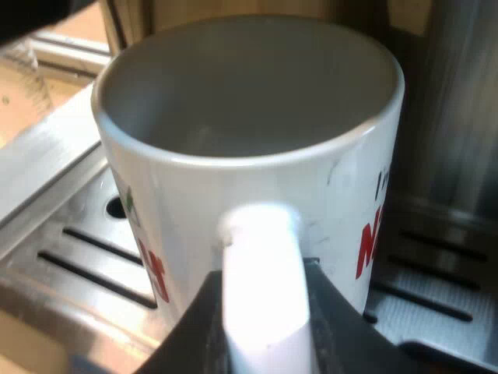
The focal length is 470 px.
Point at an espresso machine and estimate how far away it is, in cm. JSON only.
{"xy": [75, 280], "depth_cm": 20.1}
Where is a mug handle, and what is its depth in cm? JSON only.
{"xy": [265, 312], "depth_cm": 8.7}
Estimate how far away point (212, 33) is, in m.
0.157
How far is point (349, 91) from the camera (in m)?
0.153
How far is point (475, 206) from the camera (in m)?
0.198
